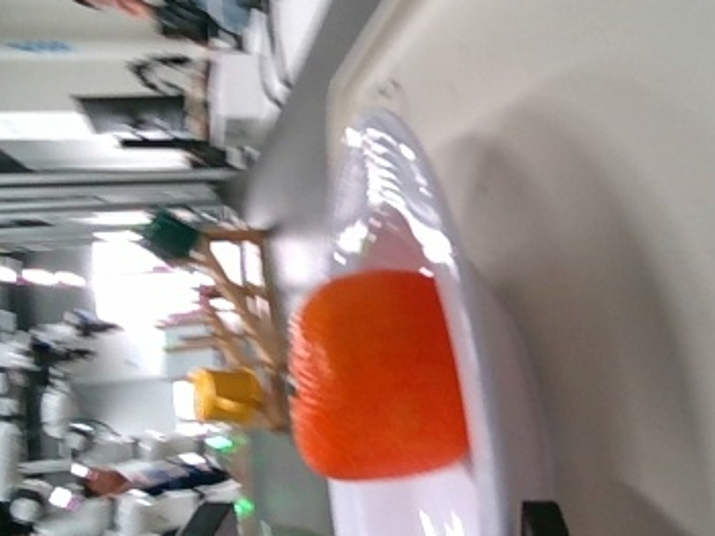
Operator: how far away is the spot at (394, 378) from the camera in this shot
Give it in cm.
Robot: Roughly 22.8 cm.
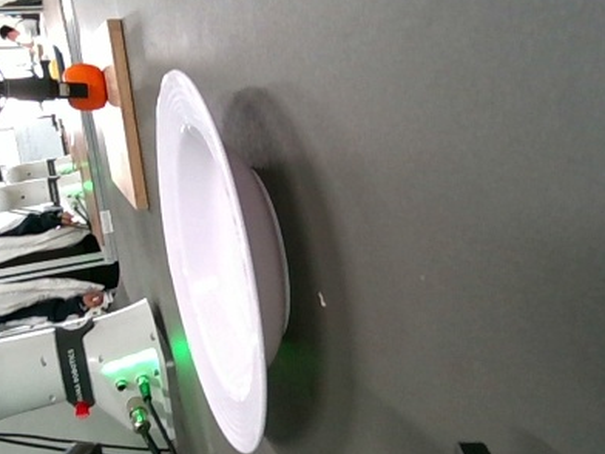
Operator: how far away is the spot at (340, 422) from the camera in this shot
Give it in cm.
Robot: Roughly 27.9 cm.
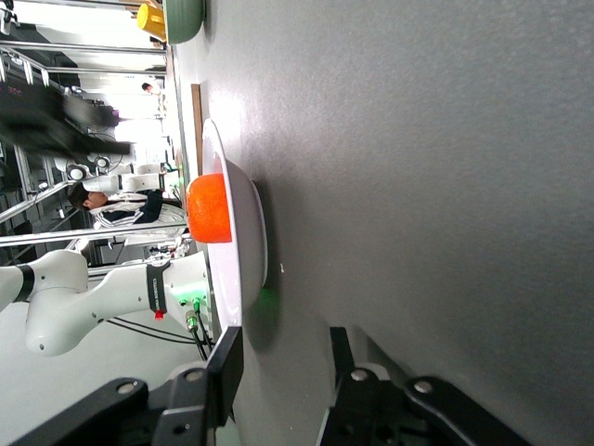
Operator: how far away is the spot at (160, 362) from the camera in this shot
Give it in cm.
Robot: Roughly 88.8 cm.
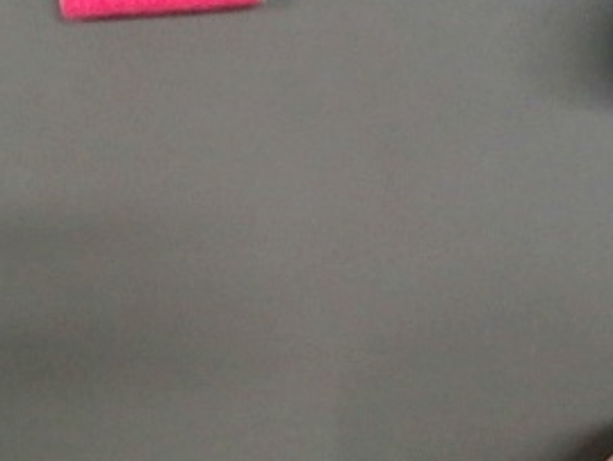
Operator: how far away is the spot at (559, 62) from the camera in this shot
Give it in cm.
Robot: Roughly 55.1 cm.
